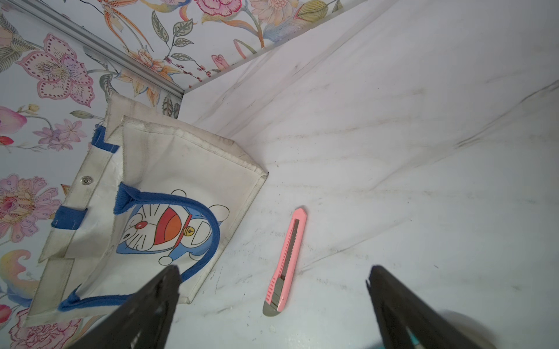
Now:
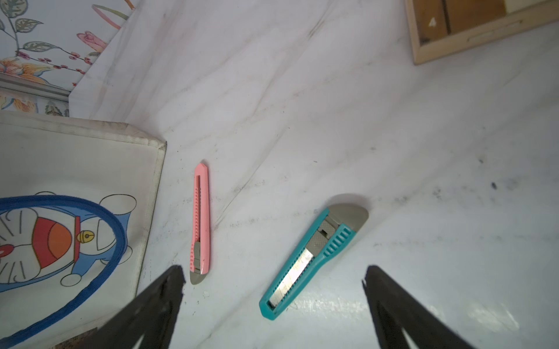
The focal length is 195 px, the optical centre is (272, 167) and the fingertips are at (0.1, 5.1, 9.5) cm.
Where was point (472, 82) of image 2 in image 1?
out of view
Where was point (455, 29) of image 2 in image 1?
out of view
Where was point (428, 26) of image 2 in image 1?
out of view
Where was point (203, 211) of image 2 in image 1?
[295, 254]
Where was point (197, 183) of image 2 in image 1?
[294, 225]
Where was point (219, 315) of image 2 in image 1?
out of view
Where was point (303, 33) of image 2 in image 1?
[450, 139]
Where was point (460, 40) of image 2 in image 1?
out of view
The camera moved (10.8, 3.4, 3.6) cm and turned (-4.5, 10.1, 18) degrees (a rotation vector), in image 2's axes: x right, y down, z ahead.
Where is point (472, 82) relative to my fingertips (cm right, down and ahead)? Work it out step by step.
Same point in image 1: out of view, so can't triangulate
Depth by eye ≈ 14.7 cm
Right of the camera ≈ 15.1 cm
Down from the camera ≈ -6.0 cm
Offset = (right, down, depth) - fingertips = (15.1, -6.0, 14.7) - (0.1, 5.1, 9.5) = (15.0, -11.1, 5.2) cm
Between the fingers? no
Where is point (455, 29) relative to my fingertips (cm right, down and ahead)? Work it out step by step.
Same point in image 1: out of view, so can't triangulate
Depth by eye ≈ 13.0 cm
Right of the camera ≈ 12.2 cm
Down from the camera ≈ -8.5 cm
Offset = (right, down, depth) - fingertips = (12.2, -8.5, 13.0) - (0.1, 5.1, 9.5) = (12.1, -13.6, 3.5) cm
Between the fingers? no
